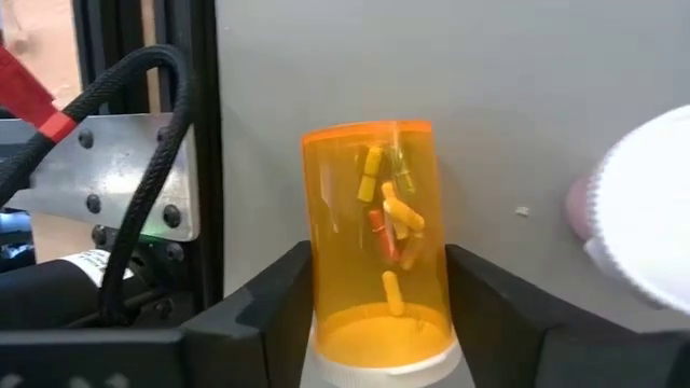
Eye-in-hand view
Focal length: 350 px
Tell me how far into the scene the spot at (98,49) sits, measured from the camera. In cm, please. Tell me briefly.
The depth at the spot at (98,49) is 16 cm.
Tell me how far into the scene the spot at (295,322) sits, measured from the camera. In cm, please. Tell me briefly.
The depth at the spot at (295,322) is 8 cm.
Tell me how far into the scene the spot at (366,181) sits, measured from the camera. In cm, please. Tell me briefly.
The depth at the spot at (366,181) is 9 cm.
Tell me how far into the scene the spot at (259,204) sits, measured from the camera. In cm, please. Tell me briefly.
The depth at the spot at (259,204) is 15 cm.
Tell me how far into the scene the spot at (176,244) sits, measured from the camera. In cm, please. Tell me briefly.
The depth at the spot at (176,244) is 14 cm.
Tell me how far into the scene the spot at (176,29) sits, measured from the camera. In cm, please. Tell me briefly.
The depth at the spot at (176,29) is 14 cm.
Tell me the distance from the viewpoint to the spot at (343,112). In cm, please. Tell me briefly.
The depth at the spot at (343,112) is 13 cm.
I'd like to know the distance between the spot at (176,29) and the spot at (343,112). In cm, please. Use a full sentence.
The spot at (176,29) and the spot at (343,112) are 8 cm apart.
